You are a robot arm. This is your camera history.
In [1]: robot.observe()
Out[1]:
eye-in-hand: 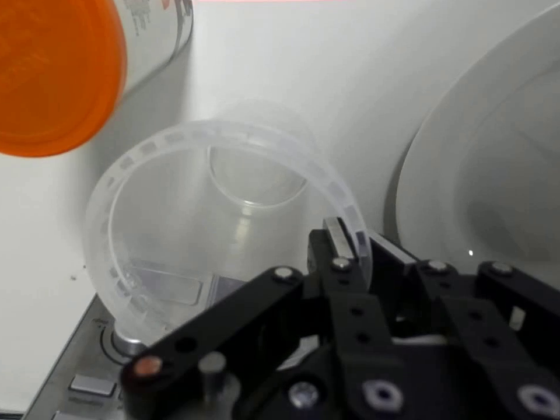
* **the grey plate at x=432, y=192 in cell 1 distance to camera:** 277 millimeters
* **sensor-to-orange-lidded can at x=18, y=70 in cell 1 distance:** 121 millimeters
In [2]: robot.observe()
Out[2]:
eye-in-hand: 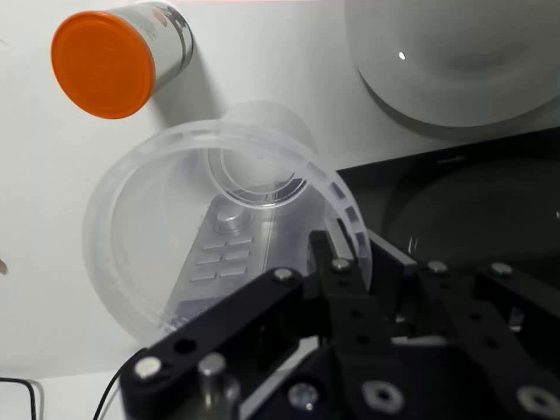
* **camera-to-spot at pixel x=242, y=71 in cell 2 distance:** 410 millimeters
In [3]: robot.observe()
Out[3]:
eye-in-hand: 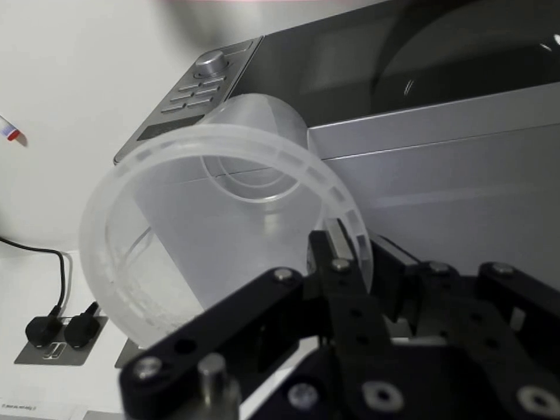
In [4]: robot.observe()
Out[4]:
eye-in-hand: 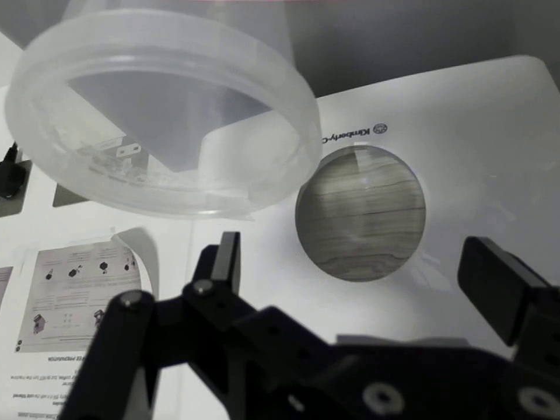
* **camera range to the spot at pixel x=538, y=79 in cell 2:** 388 millimeters
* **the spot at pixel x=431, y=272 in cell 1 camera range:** 129 millimeters
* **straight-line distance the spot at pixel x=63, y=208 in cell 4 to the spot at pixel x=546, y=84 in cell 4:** 520 millimeters
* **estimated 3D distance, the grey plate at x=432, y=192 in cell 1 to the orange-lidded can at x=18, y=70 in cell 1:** 244 millimeters
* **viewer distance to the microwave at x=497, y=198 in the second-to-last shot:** 258 millimeters
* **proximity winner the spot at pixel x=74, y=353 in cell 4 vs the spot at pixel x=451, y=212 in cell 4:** the spot at pixel x=451, y=212 in cell 4
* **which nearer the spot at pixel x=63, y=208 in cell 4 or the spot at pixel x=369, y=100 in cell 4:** the spot at pixel x=369, y=100 in cell 4
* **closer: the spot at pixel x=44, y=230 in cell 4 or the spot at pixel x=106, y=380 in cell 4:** the spot at pixel x=106, y=380 in cell 4
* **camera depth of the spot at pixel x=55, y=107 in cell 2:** 442 millimeters
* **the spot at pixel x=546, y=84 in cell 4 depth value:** 238 millimeters
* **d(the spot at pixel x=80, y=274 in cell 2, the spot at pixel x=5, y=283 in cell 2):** 135 millimeters
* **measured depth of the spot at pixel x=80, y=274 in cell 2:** 574 millimeters
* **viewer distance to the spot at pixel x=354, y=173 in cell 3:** 263 millimeters
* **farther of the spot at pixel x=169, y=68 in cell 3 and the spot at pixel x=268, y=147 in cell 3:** the spot at pixel x=169, y=68 in cell 3
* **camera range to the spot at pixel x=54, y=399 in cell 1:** 200 millimeters
